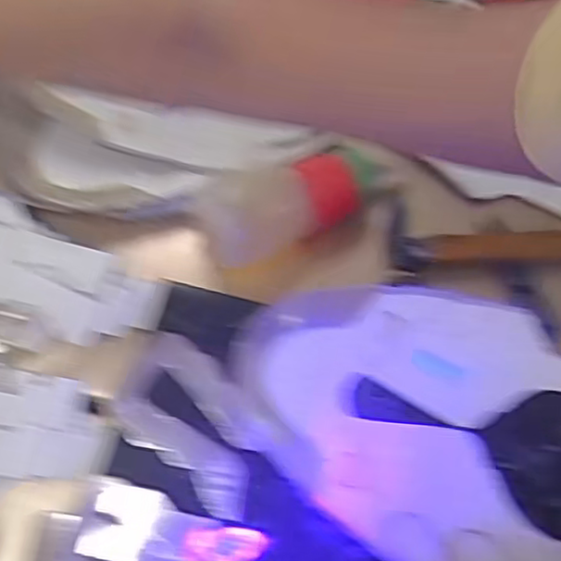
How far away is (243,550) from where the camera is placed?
40.2 cm

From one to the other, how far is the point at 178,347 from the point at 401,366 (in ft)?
0.482

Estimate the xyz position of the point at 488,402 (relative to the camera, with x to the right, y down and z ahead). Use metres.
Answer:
(0.132, 0.077, 0.440)

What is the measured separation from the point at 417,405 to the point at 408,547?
0.084 metres

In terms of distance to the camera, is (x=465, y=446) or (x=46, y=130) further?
(x=46, y=130)

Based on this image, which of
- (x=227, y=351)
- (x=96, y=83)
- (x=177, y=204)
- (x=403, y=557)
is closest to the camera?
(x=96, y=83)

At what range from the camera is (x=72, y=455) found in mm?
438

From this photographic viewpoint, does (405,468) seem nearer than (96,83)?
No

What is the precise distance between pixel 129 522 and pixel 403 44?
30.7 cm

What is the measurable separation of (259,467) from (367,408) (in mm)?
78

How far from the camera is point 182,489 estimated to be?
1.352 ft

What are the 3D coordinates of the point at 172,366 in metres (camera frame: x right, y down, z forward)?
(-0.071, 0.056, 0.438)

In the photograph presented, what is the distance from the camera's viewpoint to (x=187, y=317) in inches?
17.83

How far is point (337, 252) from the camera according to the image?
19.53 inches

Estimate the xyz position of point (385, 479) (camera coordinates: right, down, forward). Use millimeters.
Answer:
(63, 119, 416)

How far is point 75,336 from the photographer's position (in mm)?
466

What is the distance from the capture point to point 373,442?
0.426 meters

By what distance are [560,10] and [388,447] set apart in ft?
0.914

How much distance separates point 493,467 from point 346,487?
3.64 inches

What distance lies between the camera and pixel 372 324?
0.450 metres

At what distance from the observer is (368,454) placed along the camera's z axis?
422 millimetres

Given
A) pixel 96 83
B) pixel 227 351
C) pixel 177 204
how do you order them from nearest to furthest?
pixel 96 83 < pixel 227 351 < pixel 177 204

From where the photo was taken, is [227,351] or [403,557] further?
[227,351]
